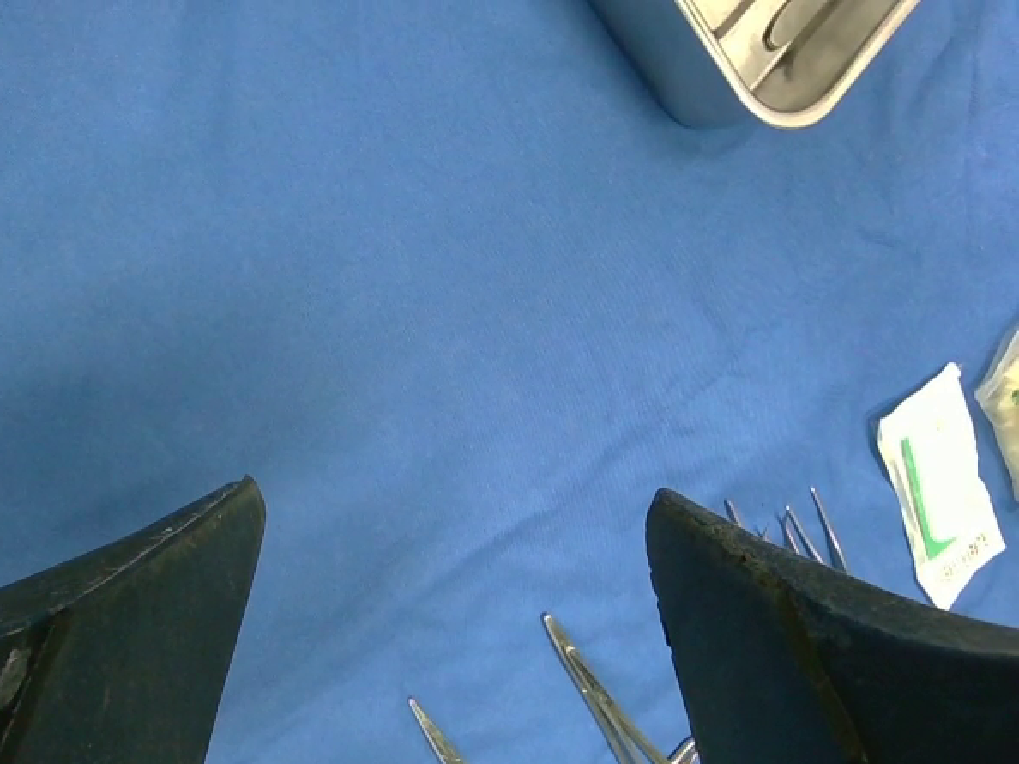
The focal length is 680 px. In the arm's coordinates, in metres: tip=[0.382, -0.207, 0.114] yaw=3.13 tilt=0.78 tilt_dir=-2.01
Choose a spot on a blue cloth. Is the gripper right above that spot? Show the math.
Blue cloth: at (398, 261)
Going straight down, the gripper lands at: (351, 427)
Error right in the image ≈ 0.017 m
Error up in the image ≈ 0.056 m
Image right, in the arm's axes = (cos(yaw), sin(yaw)) = (cos(3.13), sin(3.13)) = (-1.000, 0.012)
Image up, in the arm's axes = (-sin(yaw), cos(yaw)) = (-0.012, -1.000)
Move = error right × image right + error up × image up = 0.017 × (-1.000, 0.012) + 0.056 × (-0.012, -1.000) = (-0.018, -0.056) m
Goal = tip + move = (0.382, -0.207) + (-0.018, -0.056) = (0.364, -0.263) m
Length of the move = √((-0.018)² + (-0.056)²) = 0.059 m
Lined up (within 0.02 m)? 0.059 ≥ 0.02, so no
